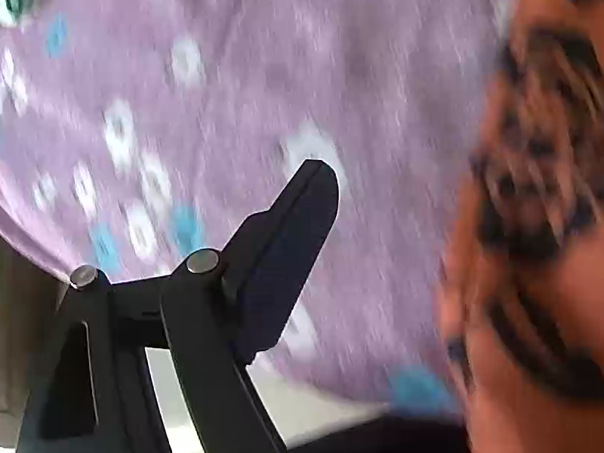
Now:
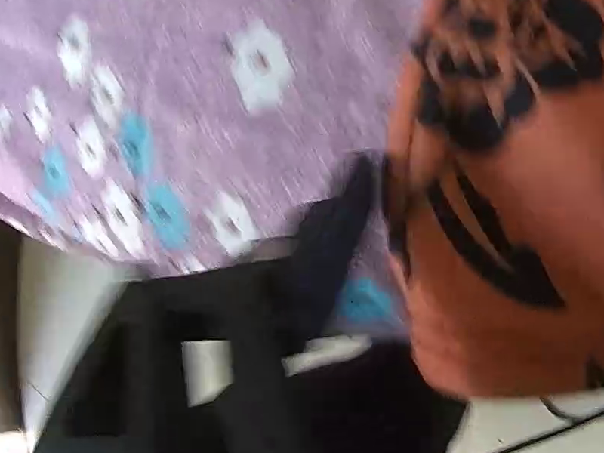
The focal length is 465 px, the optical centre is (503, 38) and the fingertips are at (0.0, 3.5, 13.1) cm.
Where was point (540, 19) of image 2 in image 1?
[600, 132]
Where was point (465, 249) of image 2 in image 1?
[523, 359]
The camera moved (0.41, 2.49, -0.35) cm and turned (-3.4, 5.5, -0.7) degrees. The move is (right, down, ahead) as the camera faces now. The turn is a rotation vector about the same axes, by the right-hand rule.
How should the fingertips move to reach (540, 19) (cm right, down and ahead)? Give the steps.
In image 1: (600, 132)
Lens distortion: small
With the camera's turn undone = (600, 132) rotated by (3.4, -5.5, 0.7) degrees = (552, 103)
Parallax in y = 103 - 19 = 84 px
Pixels from centre = 103 - 38 = 65 px
Depth = (focal length × move down - pixels from centre × move ahead) / parallax = (465 × 2.49 - 65 × (-0.35)) / 84 = (1157.85 - (-22.75)) / 84 = 1180.6 / 84 = 14.1 cm
Right of the camera = (x - centre x) × depth / focal length = (540 - 503) × 14.1 / 465 = 1.1 cm
Down from the camera = (y - centre y) × depth / focal length = (19 - 38) × 14.1 / 465 = -0.6 cm
Offset = (right, down, depth) - fingertips = (1.1, -0.6, 14.1) - (0.0, 3.5, 13.1) = (1.1, -4.1, 1.0) cm
Between the fingers? no
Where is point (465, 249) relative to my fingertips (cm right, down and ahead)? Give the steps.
In image 1: (523, 359)
Lens distortion: too large to triangulate
Depth by eye ≈ 11.2 cm
Right of the camera ≈ -1.0 cm
Down from the camera ≈ 5.5 cm
Offset = (right, down, depth) - fingertips = (-1.0, 5.5, 11.2) - (0.0, 3.5, 13.1) = (-1.0, 2.0, -1.9) cm
Between the fingers? maybe
